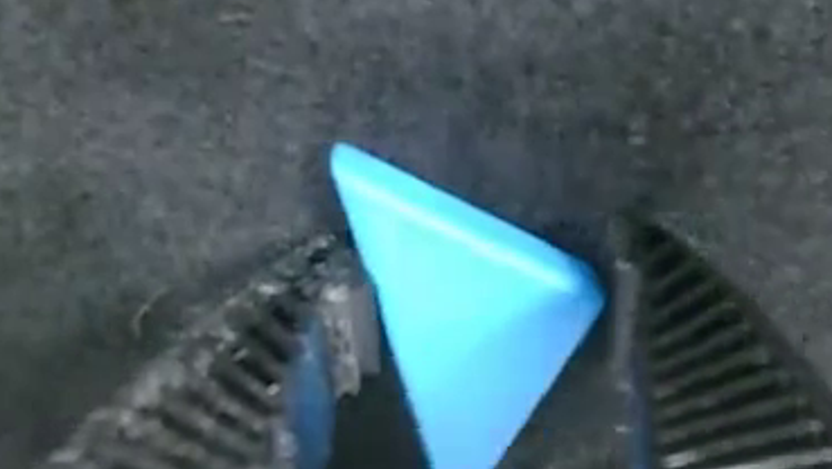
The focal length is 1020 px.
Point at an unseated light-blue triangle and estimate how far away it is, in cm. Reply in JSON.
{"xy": [488, 307], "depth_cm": 12.3}
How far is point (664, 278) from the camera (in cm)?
11.5
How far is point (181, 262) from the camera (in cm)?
12.2
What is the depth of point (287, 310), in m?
0.111
